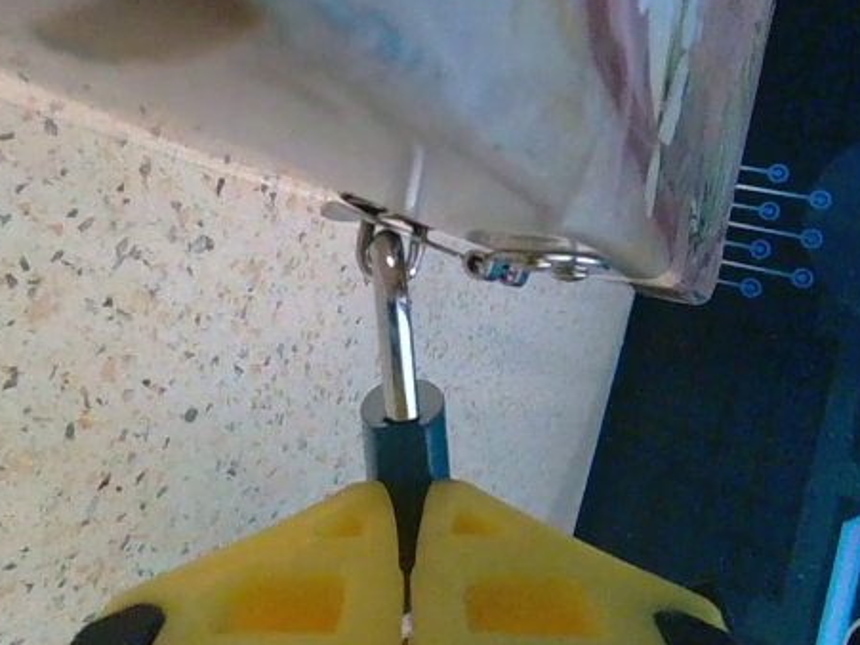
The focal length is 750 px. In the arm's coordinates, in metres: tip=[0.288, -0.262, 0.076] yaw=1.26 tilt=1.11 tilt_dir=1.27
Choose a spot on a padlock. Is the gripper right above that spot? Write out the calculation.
Padlock: at (409, 443)
Where the gripper would land: (48, 379)
Offset right in the picture ≈ 0.000 m
Offset up in the picture ≈ 0.013 m (measured parallel to the ground, though from here the point appears below the landing spot)
Picture right, in the arm's axes = (cos(yaw), sin(yaw)) = (cos(1.26), sin(1.26)) = (0.306, 0.952)
Picture up, in the arm's axes = (-sin(yaw), cos(yaw)) = (-0.952, 0.306)
Move = offset right · picture right + offset up · picture up = 0.000 · (0.306, 0.952) + 0.013 · (-0.952, 0.306) = (-0.012, 0.004) m
Goal = tip + move = (0.288, -0.262) + (-0.012, 0.004) = (0.276, -0.258) m
Distance to move = √((-0.012)² + 0.004²) = 0.013 m
Lined up (within 0.02 m)? 0.013 < 0.02, so yes
